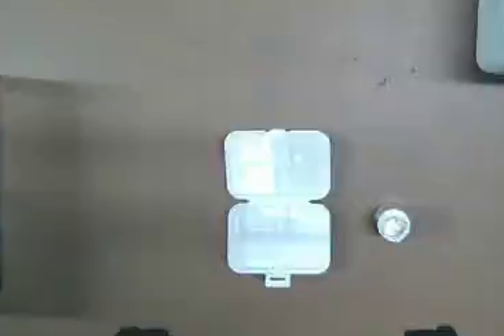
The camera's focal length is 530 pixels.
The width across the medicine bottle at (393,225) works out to 3.8 cm.
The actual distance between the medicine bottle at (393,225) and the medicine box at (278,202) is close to 12.4 cm.
